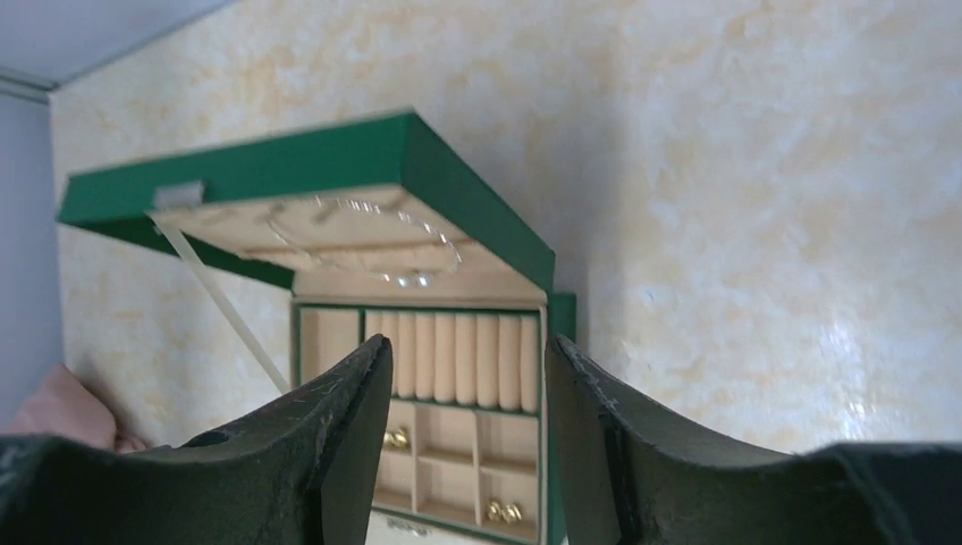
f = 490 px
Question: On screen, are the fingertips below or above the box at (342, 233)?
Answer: below

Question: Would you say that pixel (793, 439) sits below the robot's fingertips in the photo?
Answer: yes

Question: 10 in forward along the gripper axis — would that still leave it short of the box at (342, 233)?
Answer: no

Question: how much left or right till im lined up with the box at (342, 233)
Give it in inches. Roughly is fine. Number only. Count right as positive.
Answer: -3

